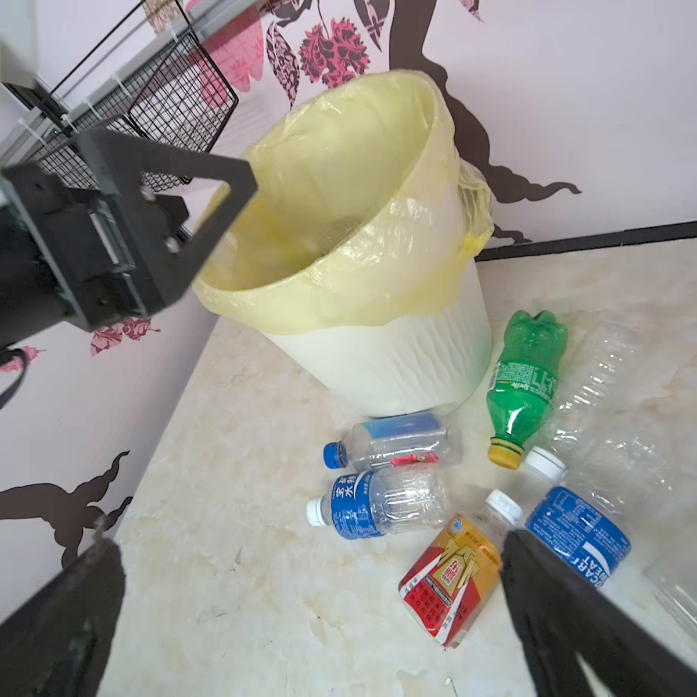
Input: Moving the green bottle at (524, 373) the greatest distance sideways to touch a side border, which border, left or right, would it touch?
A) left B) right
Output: A
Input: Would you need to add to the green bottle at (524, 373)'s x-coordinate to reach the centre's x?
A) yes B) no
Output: B
